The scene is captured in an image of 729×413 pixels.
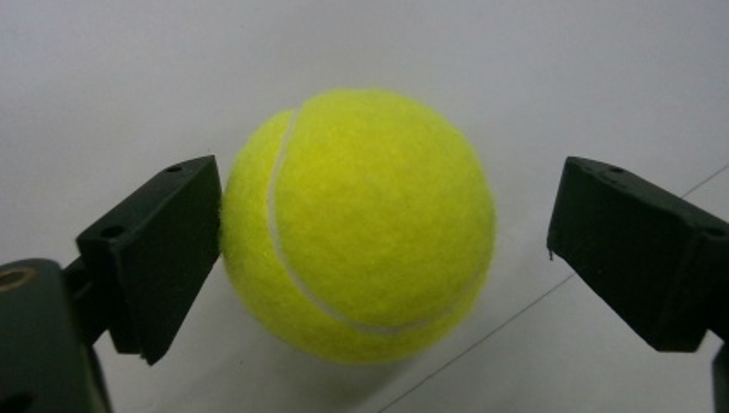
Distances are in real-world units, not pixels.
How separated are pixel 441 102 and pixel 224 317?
4.14 inches

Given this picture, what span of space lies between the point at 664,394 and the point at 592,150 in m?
0.08

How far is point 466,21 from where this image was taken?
0.484ft

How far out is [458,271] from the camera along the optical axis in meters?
0.07

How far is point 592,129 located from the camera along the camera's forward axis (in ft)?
0.46

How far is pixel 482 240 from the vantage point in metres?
0.07

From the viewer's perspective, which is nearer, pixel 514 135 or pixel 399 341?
pixel 399 341

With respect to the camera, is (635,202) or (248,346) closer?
(635,202)

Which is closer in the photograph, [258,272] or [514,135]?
[258,272]

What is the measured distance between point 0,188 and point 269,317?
0.12 meters

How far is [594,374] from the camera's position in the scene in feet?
0.39

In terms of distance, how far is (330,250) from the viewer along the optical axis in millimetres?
65

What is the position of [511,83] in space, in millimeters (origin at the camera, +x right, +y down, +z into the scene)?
(56, -47, 142)

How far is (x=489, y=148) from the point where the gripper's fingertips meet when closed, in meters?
0.05

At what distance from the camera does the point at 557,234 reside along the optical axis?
93mm

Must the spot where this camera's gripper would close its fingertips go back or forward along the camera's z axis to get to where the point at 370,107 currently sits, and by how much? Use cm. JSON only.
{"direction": "back", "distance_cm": 3.7}

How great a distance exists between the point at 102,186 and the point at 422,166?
0.11 metres

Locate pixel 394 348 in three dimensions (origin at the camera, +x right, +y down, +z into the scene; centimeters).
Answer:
(0.6, 2.9, 7.7)

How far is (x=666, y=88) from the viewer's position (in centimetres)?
14.4

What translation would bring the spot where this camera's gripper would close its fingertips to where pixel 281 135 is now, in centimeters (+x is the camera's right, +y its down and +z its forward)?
(-2.0, -0.9, -3.7)

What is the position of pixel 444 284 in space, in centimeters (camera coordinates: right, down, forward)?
(1.5, 1.4, 6.9)

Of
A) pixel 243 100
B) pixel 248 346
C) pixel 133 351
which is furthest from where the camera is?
pixel 243 100

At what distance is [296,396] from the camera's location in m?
0.11

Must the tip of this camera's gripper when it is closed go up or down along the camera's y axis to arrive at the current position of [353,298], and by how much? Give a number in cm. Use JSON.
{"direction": "down", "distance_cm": 2.1}

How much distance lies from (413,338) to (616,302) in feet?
0.14

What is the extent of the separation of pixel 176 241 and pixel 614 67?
16.6 centimetres

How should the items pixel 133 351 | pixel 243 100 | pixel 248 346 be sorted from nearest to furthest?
pixel 133 351 → pixel 248 346 → pixel 243 100
